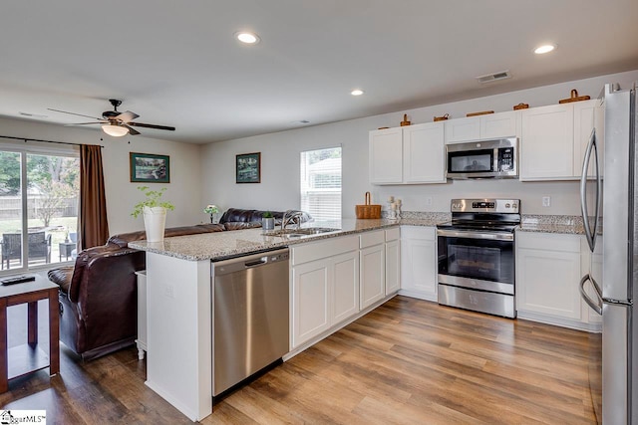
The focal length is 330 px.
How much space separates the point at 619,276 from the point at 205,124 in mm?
5450

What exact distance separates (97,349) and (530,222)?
14.3ft

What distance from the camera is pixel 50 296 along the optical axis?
230 cm

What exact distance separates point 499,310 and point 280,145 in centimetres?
438

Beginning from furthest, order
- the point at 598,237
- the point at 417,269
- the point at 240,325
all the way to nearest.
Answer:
the point at 417,269
the point at 240,325
the point at 598,237

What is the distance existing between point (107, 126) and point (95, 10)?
7.73 feet

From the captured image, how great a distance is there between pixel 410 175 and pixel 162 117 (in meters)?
3.76

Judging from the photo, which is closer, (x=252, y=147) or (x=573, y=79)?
(x=573, y=79)

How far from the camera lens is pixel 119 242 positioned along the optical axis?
8.45 feet

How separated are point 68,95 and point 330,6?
11.3 feet

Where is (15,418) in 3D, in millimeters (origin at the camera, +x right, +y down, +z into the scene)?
(-1732, 1178, 1879)

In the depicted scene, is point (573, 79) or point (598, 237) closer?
point (598, 237)

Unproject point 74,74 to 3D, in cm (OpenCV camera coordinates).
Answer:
(-235, -133, 317)

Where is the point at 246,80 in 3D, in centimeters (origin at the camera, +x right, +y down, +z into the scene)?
(-74, -136, 338)

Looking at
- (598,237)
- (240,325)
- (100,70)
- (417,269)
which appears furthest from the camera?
(417,269)

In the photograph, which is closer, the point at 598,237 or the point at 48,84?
the point at 598,237

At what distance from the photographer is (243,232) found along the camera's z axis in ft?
9.70

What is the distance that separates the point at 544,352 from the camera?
8.61ft

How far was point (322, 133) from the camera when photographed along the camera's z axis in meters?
5.47

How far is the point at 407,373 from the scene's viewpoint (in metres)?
2.35

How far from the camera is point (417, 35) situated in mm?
2453

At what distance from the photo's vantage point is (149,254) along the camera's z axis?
219 cm

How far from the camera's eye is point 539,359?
2.51 metres
